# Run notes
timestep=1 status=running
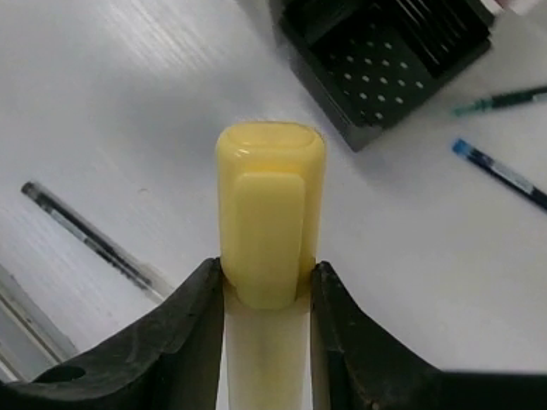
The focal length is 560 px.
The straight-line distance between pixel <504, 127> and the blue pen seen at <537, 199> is 5.3 cm.
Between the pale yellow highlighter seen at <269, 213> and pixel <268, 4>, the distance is 22.1 cm.
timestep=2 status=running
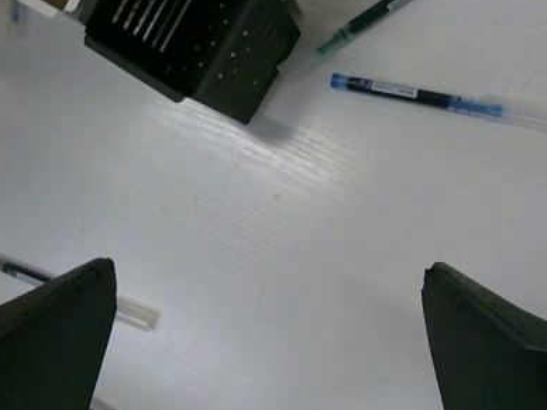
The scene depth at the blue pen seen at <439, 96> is 35.3 cm.
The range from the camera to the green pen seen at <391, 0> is 36.1 cm.
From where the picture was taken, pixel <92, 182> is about 41.8 cm away.
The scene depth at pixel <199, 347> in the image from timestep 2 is 39.8 cm.
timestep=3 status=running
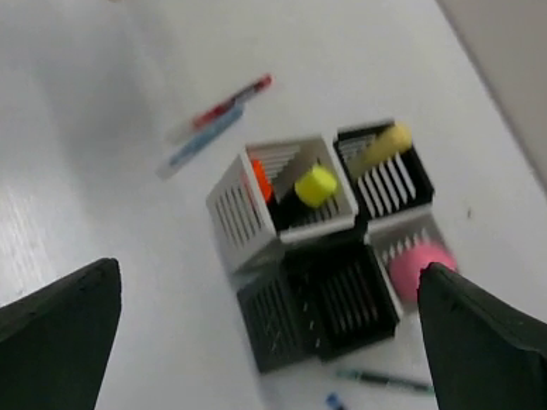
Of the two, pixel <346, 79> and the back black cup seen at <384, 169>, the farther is pixel <346, 79>.
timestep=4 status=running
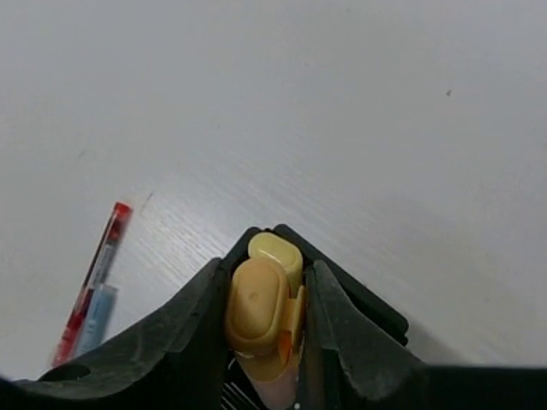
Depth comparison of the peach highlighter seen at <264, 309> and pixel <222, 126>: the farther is pixel <222, 126>.
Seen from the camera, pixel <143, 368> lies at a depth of 7.7 cm.
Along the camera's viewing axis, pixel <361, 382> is 7.0 cm out.
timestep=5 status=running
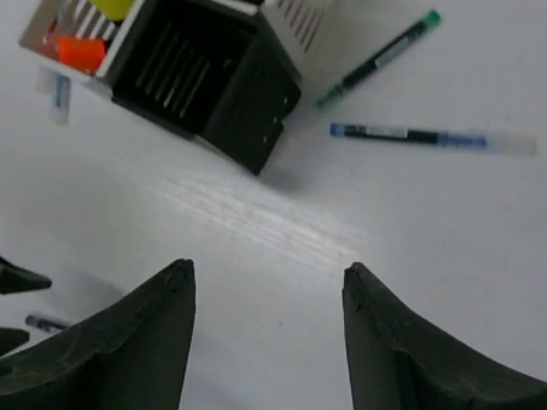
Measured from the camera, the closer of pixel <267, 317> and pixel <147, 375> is pixel <147, 375>.
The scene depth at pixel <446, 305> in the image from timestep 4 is 31.3 cm.
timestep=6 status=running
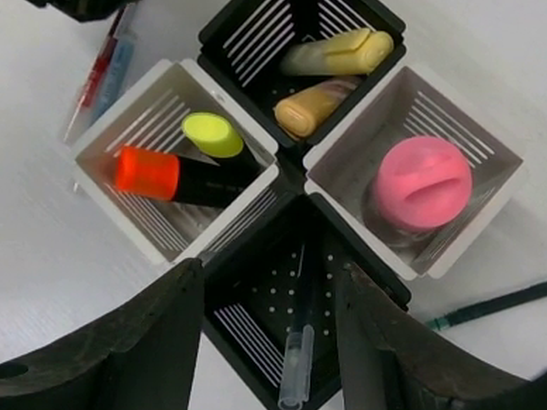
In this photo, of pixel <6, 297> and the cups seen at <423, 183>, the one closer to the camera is the cups seen at <423, 183>.
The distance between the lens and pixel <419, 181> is 23.4 cm.
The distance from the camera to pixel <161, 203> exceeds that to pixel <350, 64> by 7.6 cm.
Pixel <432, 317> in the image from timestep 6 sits 35.4 cm from the camera.
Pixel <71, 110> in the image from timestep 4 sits 40.5 cm from the camera.
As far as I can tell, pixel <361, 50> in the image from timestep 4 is 37.0 cm from the camera.
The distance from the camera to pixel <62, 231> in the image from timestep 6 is 39.1 cm.
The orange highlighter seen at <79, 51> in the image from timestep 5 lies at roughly 41.3 cm from the camera.
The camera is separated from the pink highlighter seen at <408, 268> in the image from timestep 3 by 42.7 cm.
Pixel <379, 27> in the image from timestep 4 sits 37.2 cm from the camera.
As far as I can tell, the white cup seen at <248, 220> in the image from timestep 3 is 44.2 cm from the camera.
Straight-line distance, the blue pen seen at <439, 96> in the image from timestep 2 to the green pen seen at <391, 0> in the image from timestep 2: 7.2 cm.
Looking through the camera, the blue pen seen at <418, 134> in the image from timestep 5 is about 39.2 cm away.
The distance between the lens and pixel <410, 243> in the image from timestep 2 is 36.3 cm.
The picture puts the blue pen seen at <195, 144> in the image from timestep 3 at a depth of 53.0 cm.
